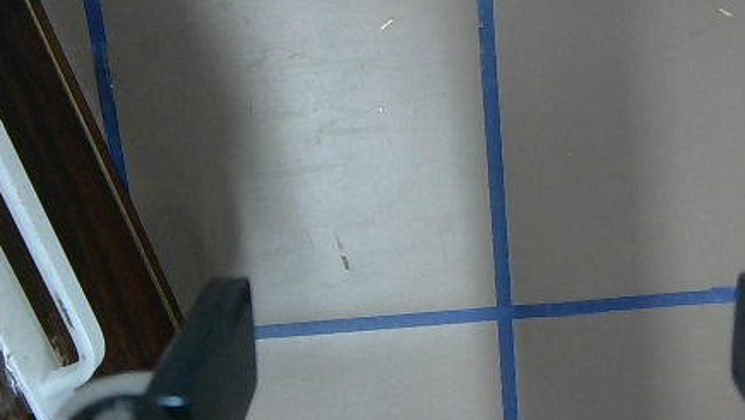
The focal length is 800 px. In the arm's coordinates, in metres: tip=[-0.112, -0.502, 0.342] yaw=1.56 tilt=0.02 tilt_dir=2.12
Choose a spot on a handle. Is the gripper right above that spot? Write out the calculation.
Handle: pixel (47, 383)
Where the gripper would land: (455, 55)
Gap right in the image ≈ -0.185 m
Gap up in the image ≈ -0.117 m
Image right, in the arm's axes = (cos(yaw), sin(yaw)) = (cos(1.56), sin(1.56)) = (0.011, 1.000)
Image up, in the arm's axes = (-sin(yaw), cos(yaw)) = (-1.000, 0.011)
Move = gap right × image right + gap up × image up = -0.185 × (0.011, 1.000) + (-0.117) × (-1.000, 0.011) = (0.115, -0.186) m
Target = tip + move = (-0.112, -0.502) + (0.115, -0.186) = (0.003, -0.688) m
Length of the move = √(0.115² + (-0.186)²) = 0.219 m
Lined up (within 0.02 m)? 0.219 ≥ 0.02, so no
